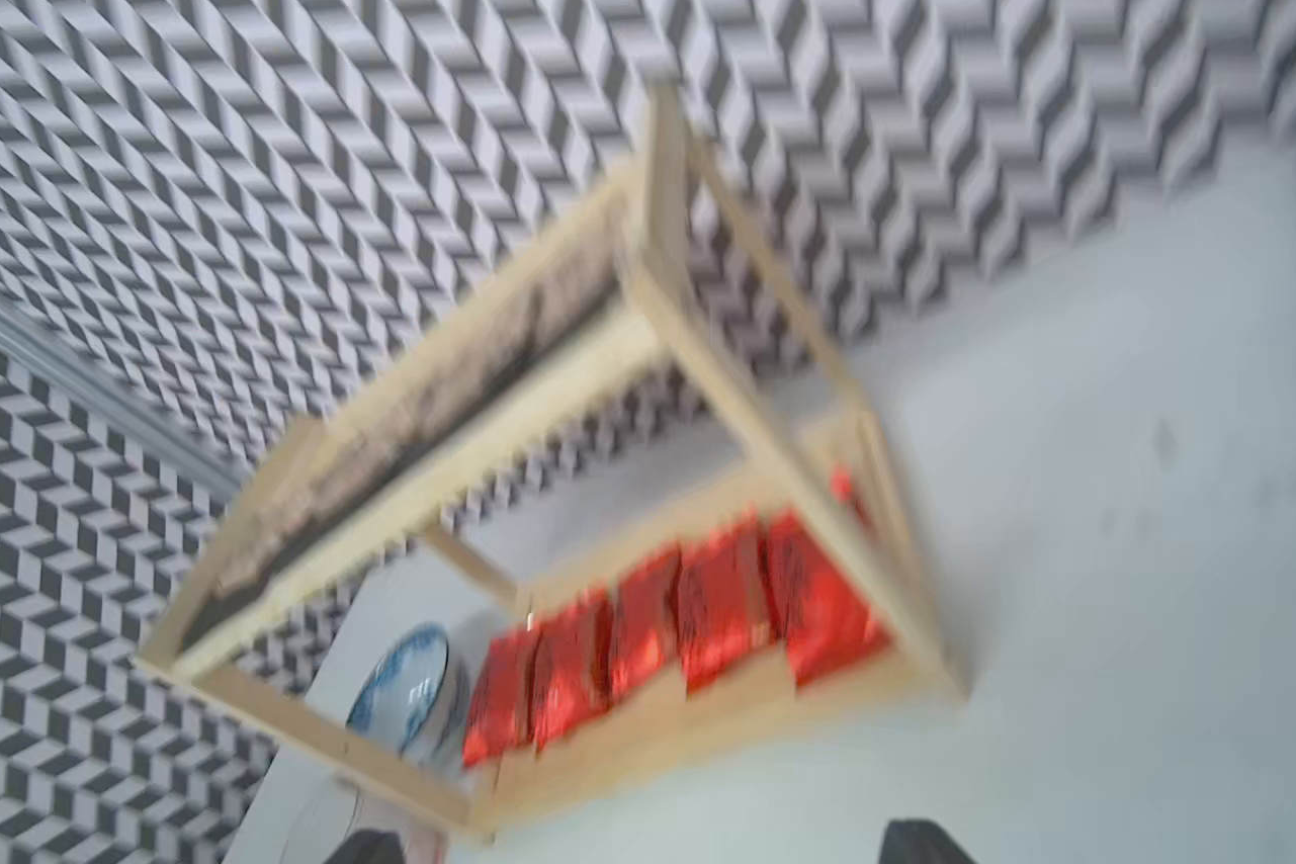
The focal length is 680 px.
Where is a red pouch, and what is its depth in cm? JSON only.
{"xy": [725, 626], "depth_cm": 33.4}
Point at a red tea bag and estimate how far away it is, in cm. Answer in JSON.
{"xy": [571, 660], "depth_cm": 39.7}
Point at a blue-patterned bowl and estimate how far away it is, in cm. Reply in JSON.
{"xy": [409, 706], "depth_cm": 50.9}
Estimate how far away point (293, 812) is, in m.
0.604
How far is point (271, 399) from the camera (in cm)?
72.7
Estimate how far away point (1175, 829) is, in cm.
22.0
